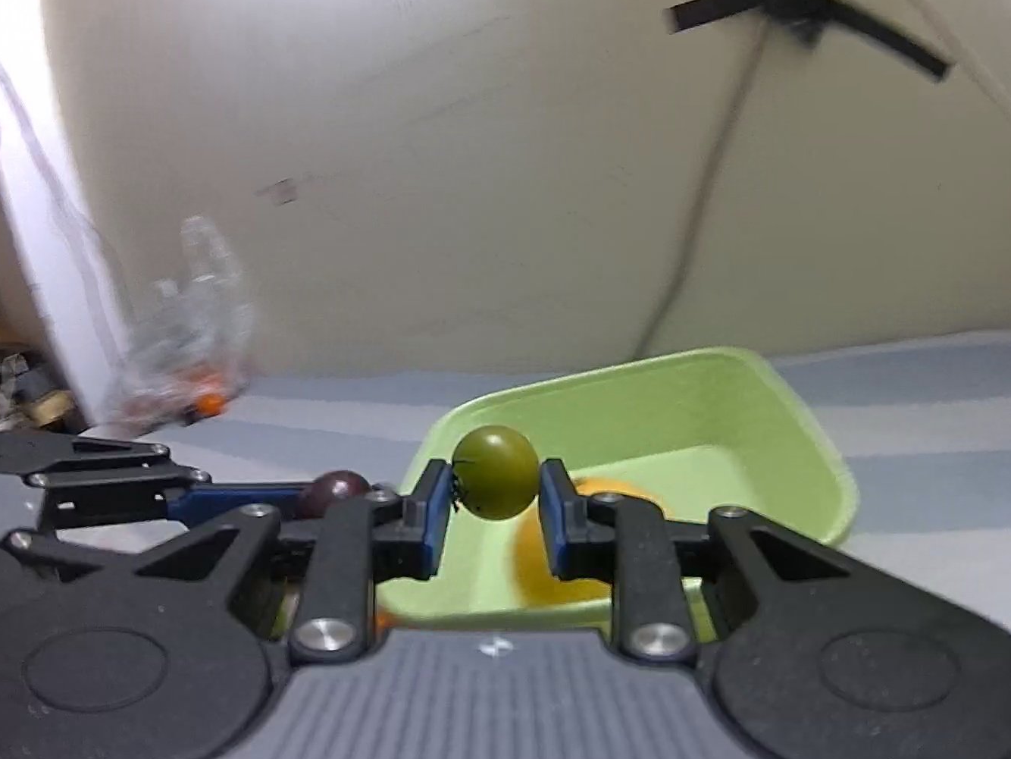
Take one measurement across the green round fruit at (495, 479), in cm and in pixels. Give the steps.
Real span ~ 2.4 cm
Endpoints: (495, 425), (495, 521)
Apparent span = 521 - 425 = 96 px
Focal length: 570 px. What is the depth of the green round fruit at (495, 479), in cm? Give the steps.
Depth = focal length * real span / apparent span = 570 * 2.4 / 96 = 14.2 cm
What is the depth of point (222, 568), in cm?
6.9
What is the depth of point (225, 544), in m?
0.079
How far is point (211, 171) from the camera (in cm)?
62.7
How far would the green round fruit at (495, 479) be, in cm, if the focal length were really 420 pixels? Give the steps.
Depth = focal length * real span / apparent span = 420 * 2.4 / 96 = 10.5 cm
